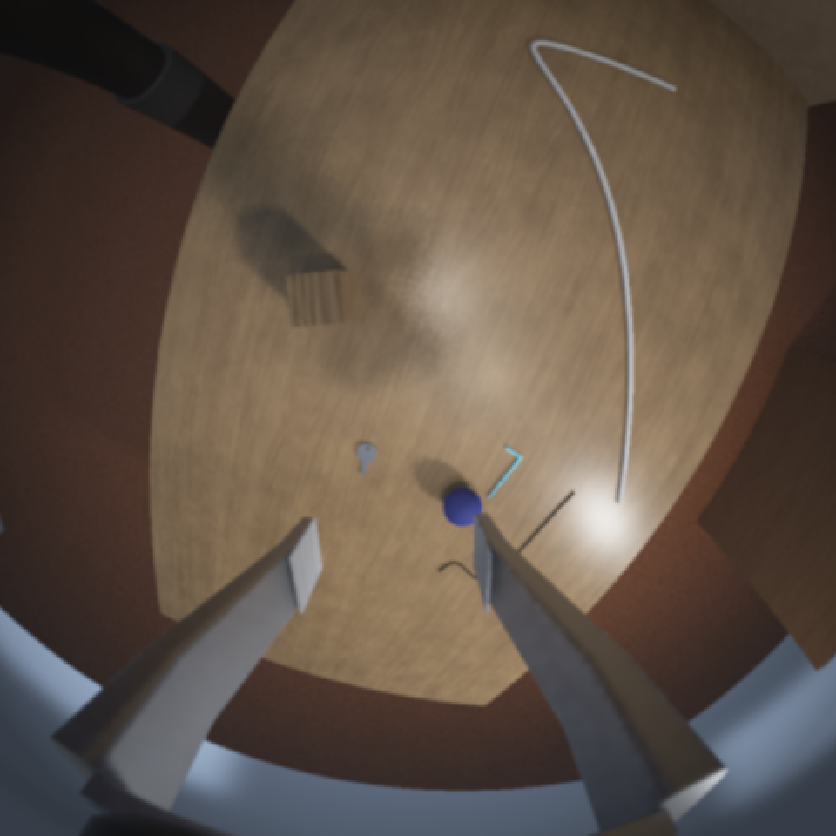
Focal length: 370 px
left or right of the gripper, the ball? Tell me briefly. I'd say right.
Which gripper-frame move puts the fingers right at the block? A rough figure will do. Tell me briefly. Move 7 cm left, 12 cm up and 16 cm forward.
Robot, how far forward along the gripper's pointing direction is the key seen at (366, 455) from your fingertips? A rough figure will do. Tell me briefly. Approximately 25 cm.
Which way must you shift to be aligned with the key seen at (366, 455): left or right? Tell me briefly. The key seen at (366, 455)? left.
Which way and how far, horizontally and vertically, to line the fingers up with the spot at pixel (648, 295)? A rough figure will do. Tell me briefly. Shift 25 cm right and 15 cm up.
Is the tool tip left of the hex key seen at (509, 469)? yes
